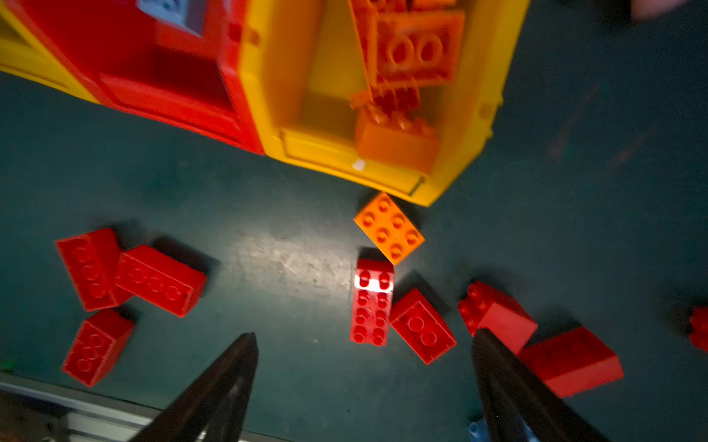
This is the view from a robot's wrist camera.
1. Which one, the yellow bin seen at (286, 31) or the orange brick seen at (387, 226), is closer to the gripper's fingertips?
The orange brick.
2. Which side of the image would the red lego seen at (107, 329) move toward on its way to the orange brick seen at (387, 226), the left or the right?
Right.
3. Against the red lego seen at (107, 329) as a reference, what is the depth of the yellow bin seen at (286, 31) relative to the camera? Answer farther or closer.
Closer.
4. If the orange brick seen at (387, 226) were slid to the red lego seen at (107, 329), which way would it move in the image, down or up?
Down.
